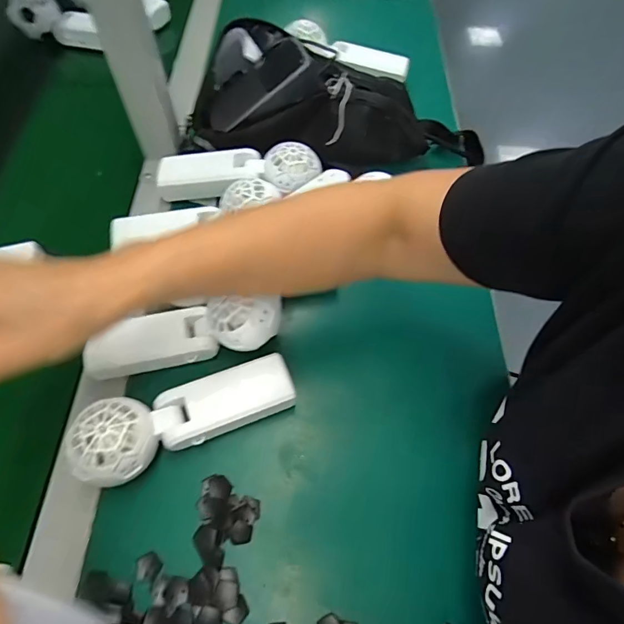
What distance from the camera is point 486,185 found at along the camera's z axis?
0.839 ft

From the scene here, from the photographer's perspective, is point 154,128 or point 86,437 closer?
point 86,437

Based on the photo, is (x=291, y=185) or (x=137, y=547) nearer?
(x=137, y=547)

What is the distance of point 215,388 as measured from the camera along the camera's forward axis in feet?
1.119

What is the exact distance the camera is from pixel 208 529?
12.56 inches

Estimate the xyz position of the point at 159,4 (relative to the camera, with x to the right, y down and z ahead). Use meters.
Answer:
(-0.227, -0.457, 0.629)

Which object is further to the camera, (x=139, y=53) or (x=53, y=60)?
(x=53, y=60)

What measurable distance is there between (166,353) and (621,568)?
322 millimetres

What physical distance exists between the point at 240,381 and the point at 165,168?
0.257m

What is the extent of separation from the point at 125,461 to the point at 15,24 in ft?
2.149

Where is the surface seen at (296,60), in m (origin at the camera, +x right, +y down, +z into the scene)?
(-0.016, -0.262, 0.441)

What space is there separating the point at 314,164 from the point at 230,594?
389 millimetres

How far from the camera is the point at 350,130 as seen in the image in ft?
1.574

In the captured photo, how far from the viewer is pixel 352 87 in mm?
473

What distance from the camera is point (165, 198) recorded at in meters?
0.465

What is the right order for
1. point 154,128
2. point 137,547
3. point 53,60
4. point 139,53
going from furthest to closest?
point 53,60 > point 154,128 > point 139,53 > point 137,547

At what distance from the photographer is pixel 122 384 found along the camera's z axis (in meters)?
0.370

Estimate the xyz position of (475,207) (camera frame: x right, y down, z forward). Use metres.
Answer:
(0.099, -0.063, 0.255)

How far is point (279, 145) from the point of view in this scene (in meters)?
0.445

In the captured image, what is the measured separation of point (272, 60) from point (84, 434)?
0.423 metres

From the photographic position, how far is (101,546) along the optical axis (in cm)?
31.6

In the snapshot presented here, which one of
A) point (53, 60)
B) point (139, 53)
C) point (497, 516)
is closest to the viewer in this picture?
point (497, 516)

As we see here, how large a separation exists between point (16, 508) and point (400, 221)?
34.6 centimetres
